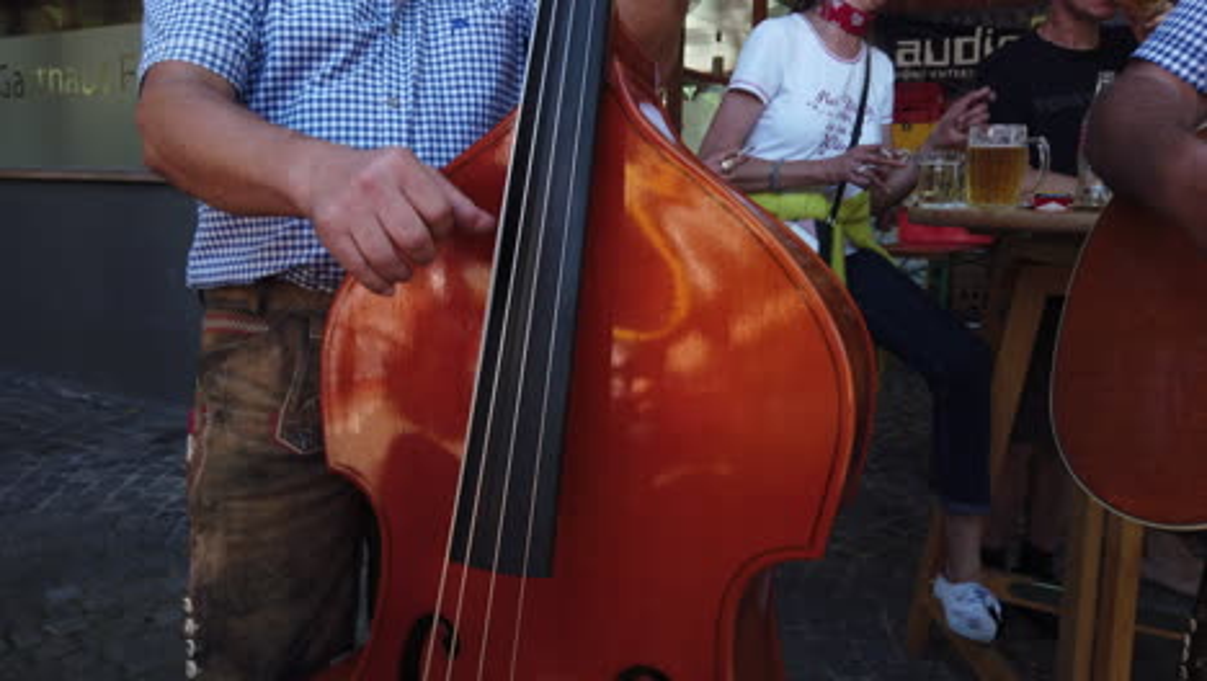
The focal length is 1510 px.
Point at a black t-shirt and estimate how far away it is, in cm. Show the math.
Position in the image: (1050, 86)
Endpoints: (994, 122), (1133, 39)
Apparent size = √((1133 − 994)² + (122 − 39)²) = 162 px
Real size ≈ 46.5 cm
Distance = focal length × real size / apparent size = 1510 × 46.5 / 162 = 433.4 cm
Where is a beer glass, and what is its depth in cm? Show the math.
Position in the image: (1001, 163)
Endpoints: (976, 205), (1022, 127)
Apparent size = √((1022 − 976)² + (205 − 127)²) = 91 px
Real size ≈ 20.5 cm
Distance = focal length × real size / apparent size = 1510 × 20.5 / 91 = 340.2 cm
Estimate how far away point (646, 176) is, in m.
2.16
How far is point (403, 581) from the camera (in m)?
2.31
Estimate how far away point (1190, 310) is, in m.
2.68
